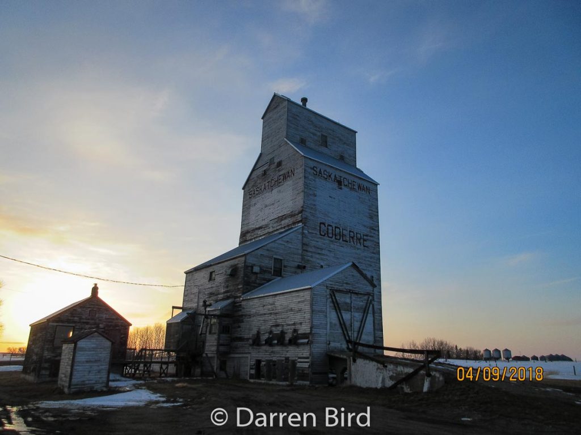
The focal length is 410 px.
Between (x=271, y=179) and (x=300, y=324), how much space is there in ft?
59.2

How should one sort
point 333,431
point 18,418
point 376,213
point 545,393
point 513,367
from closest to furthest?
1. point 333,431
2. point 18,418
3. point 545,393
4. point 513,367
5. point 376,213

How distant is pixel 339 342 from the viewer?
82.4ft

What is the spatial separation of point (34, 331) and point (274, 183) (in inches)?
899

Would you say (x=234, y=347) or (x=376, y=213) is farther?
(x=376, y=213)

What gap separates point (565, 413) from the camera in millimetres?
12812

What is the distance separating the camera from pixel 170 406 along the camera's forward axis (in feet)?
50.1

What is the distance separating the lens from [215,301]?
111ft

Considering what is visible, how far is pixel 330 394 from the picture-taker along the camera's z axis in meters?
19.0

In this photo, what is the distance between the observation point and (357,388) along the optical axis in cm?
2039

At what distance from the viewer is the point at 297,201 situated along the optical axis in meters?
35.3

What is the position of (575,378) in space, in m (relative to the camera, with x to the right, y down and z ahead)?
(25.82, 14.65, 37.38)

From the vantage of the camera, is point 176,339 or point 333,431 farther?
point 176,339

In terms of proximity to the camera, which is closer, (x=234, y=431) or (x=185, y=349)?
(x=234, y=431)

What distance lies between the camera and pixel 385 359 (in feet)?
64.8

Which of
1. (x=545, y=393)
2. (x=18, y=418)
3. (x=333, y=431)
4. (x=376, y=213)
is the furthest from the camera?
(x=376, y=213)

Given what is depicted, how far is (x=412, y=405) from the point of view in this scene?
49.9 feet

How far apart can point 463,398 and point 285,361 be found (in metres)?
12.6

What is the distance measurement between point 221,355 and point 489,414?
20799 mm

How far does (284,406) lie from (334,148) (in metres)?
31.2

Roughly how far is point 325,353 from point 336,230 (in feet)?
46.6

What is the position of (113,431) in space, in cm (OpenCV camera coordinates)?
(-472, 572, 1097)

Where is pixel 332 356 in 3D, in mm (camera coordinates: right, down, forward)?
(2438, 8142, 24078)
